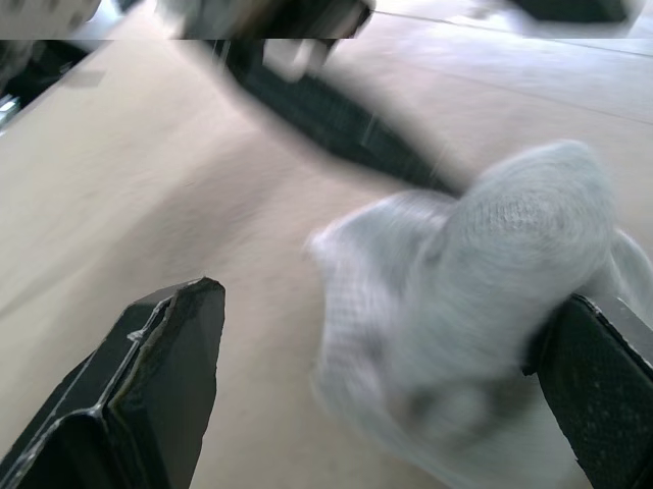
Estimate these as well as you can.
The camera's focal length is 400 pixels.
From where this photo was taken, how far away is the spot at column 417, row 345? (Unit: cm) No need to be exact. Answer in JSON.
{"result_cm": 9}

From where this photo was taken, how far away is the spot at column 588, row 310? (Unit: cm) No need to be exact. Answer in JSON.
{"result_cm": 7}

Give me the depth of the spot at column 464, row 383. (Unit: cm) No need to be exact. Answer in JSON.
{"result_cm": 9}

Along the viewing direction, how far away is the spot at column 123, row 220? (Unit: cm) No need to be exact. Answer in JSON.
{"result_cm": 26}

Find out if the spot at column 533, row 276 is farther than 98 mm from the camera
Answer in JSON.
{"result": false}

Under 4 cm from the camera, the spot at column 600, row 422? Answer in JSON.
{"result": false}

